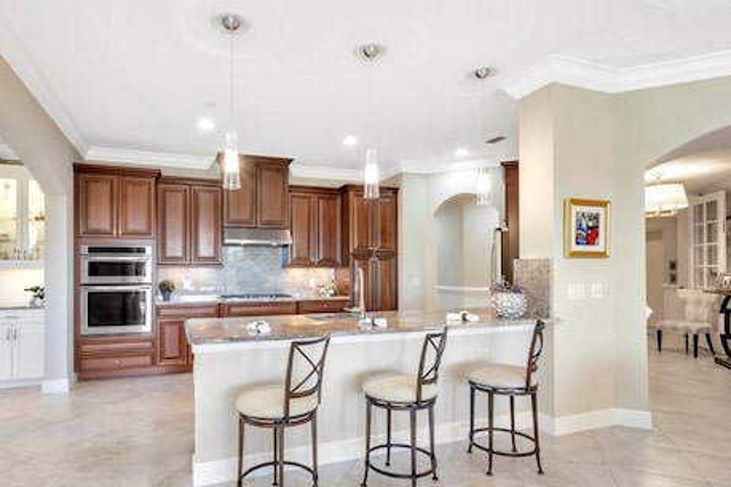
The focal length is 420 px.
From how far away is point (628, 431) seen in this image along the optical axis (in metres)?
3.62

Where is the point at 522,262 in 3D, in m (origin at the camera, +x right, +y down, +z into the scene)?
(1.31, 0.17, 3.81)

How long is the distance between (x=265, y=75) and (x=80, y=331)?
3734 mm

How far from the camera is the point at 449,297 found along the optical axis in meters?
8.34

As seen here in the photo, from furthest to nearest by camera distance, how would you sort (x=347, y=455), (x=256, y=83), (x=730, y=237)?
(x=730, y=237)
(x=256, y=83)
(x=347, y=455)

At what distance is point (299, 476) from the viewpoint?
2685mm

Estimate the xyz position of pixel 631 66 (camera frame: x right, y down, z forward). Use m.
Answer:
(2.02, -1.37, 3.59)

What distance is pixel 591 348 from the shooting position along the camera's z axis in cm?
368

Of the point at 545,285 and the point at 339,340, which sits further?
the point at 545,285

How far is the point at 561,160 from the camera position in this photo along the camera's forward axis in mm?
3556

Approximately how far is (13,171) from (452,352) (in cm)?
546

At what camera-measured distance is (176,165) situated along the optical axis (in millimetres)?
5610

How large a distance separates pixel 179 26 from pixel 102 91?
1444 mm

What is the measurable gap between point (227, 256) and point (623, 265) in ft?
15.4

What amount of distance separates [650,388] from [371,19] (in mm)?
4824

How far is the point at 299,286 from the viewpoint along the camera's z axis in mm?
6477

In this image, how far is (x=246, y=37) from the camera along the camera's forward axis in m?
2.80

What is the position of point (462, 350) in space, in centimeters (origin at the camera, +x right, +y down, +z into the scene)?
(74, 85, 347)

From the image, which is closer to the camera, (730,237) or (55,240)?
(55,240)

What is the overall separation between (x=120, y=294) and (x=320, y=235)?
280 centimetres

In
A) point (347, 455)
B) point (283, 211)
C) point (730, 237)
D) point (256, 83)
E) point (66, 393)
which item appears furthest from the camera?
point (730, 237)

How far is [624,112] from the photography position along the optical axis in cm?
377

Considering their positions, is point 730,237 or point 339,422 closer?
point 339,422
